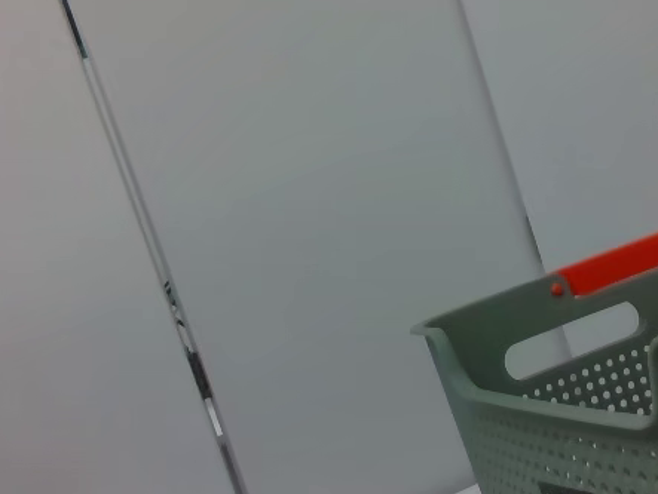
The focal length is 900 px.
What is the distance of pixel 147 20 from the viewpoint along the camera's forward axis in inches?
32.70

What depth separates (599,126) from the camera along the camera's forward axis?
0.767 m

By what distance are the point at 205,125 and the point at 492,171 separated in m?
0.288

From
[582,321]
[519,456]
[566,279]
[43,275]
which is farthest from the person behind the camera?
[582,321]

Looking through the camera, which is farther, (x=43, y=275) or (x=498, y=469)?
(x=43, y=275)

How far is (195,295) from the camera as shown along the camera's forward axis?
830 mm

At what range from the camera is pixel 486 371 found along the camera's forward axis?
2.026ft

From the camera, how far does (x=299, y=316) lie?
0.852m

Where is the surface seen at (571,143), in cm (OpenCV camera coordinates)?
(21.8, -9.4, 80.7)

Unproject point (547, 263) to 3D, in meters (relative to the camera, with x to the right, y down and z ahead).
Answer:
(0.222, 0.017, 0.906)

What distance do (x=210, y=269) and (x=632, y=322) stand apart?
0.401 m

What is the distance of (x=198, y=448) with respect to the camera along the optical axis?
825 mm

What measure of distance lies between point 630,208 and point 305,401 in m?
0.344

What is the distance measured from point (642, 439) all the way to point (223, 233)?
1.760 ft

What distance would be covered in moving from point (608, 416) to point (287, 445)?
506 millimetres

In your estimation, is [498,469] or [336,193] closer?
[498,469]

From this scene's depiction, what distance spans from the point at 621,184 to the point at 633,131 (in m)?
0.052

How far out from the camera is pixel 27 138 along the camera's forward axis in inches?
31.62

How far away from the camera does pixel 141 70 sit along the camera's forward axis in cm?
82.8

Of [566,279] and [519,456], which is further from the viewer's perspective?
[566,279]

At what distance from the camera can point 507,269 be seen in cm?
90.5

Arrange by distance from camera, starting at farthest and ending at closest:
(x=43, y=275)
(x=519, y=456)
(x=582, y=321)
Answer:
(x=582, y=321) → (x=43, y=275) → (x=519, y=456)

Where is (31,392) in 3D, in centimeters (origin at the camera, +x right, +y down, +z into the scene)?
(-25.7, 12.7, 79.4)
